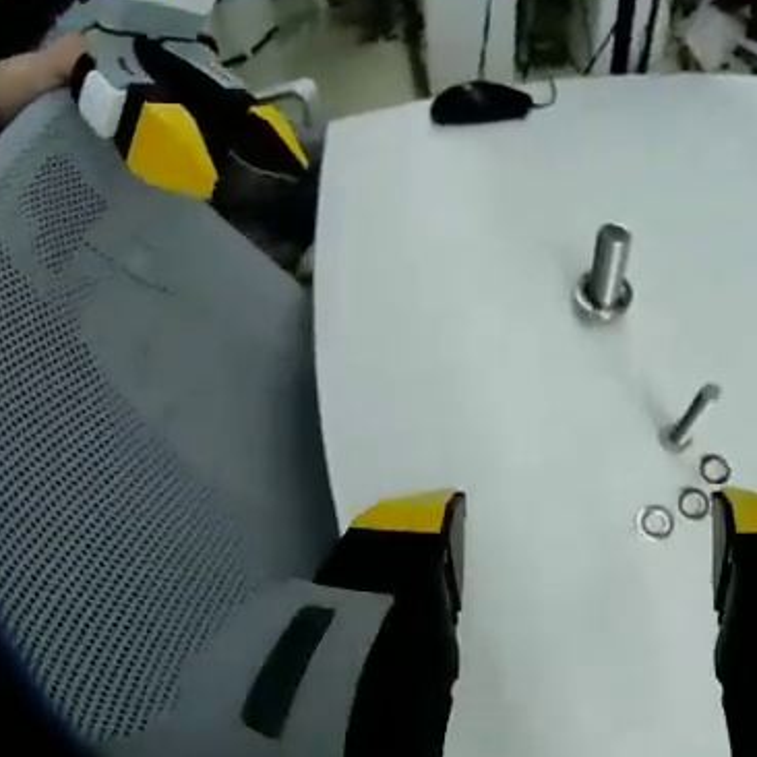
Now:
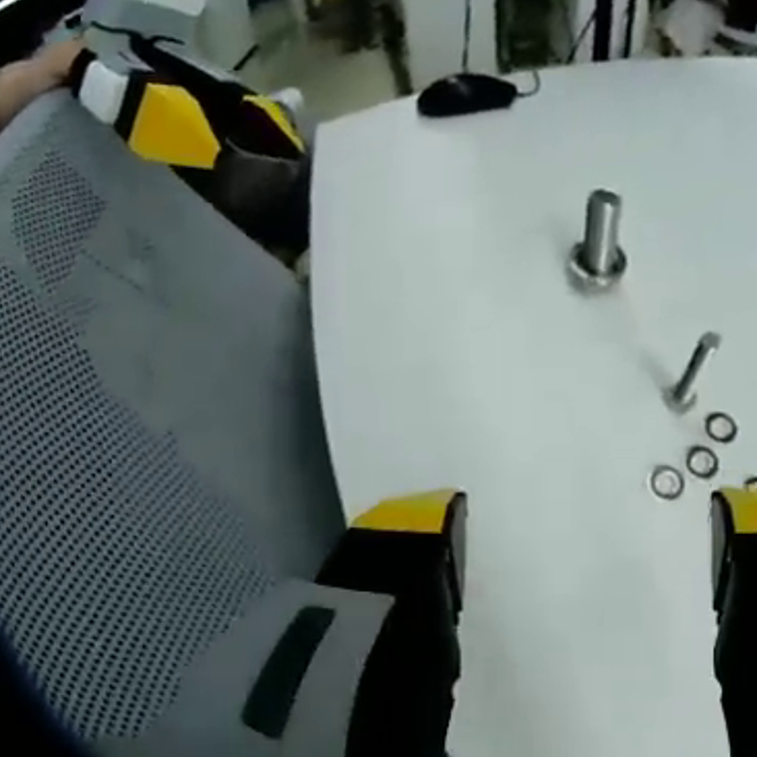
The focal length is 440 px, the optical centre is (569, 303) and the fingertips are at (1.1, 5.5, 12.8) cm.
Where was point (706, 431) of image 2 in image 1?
[700, 472]
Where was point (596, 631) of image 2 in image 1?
[583, 655]
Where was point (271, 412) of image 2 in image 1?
[269, 417]
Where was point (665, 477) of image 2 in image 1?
[655, 517]
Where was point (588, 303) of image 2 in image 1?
[591, 335]
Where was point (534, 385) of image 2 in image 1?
[532, 416]
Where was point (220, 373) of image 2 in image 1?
[218, 382]
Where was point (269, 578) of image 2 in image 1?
[266, 579]
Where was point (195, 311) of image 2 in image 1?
[195, 319]
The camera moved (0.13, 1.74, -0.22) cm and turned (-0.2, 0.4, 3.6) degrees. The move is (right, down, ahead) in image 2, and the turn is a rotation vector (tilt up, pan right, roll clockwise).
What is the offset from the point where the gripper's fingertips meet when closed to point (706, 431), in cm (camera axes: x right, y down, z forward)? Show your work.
Match in image 1: (700, 472)
Lens distortion: too large to triangulate
Estimated depth ≈ 22.1 cm
Right of the camera ≈ 7.3 cm
Down from the camera ≈ 6.9 cm
Offset = (right, down, depth) − fingertips = (7.3, 6.9, 22.1) − (1.1, 5.5, 12.8) = (6.2, 1.4, 9.3) cm
Between the fingers? no
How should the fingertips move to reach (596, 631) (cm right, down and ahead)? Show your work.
Match in image 1: (583, 655)
Lens distortion: too large to triangulate
Estimated depth ≈ 15.5 cm
Right of the camera ≈ 1.2 cm
Down from the camera ≈ 14.6 cm
Offset = (right, down, depth) − fingertips = (1.2, 14.6, 15.5) − (1.1, 5.5, 12.8) = (0.1, 9.1, 2.7) cm
Between the fingers? no
